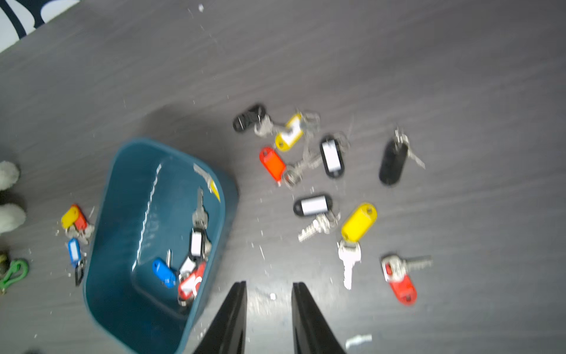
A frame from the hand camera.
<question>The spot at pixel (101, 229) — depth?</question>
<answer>Around 265 millimeters</answer>
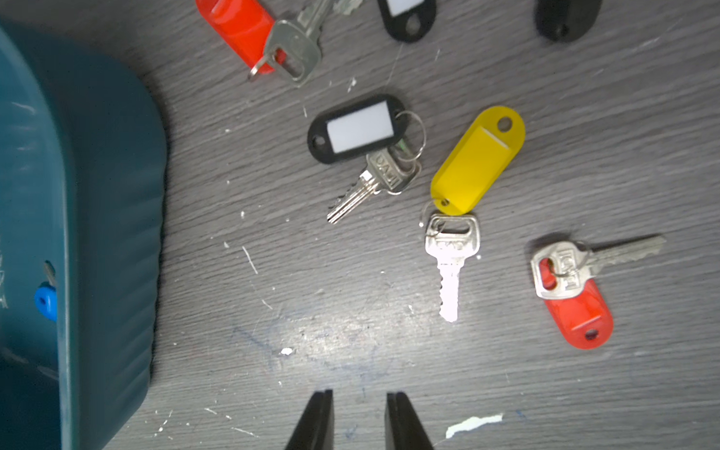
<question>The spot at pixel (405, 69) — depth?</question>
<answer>Around 141 millimeters</answer>
